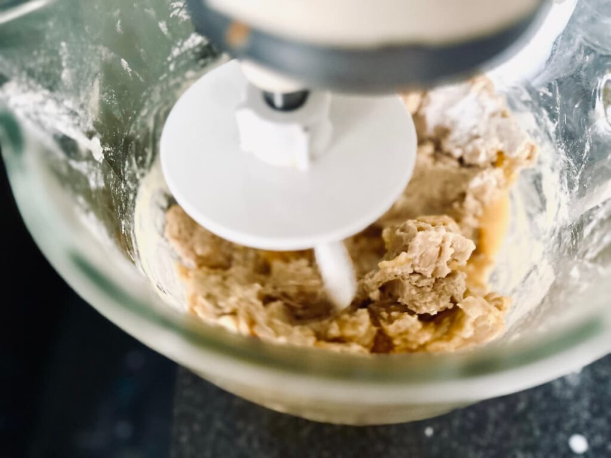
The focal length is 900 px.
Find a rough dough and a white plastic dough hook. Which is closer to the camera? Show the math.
Rough dough: pixel (388, 252), depth ≈ 40.8 cm
White plastic dough hook: pixel (286, 169), depth ≈ 33.5 cm
Compare the depths: 33.5 < 40.8
Closer to the camera: white plastic dough hook
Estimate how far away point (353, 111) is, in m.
0.348
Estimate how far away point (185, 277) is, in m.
0.410
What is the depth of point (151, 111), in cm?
43.1
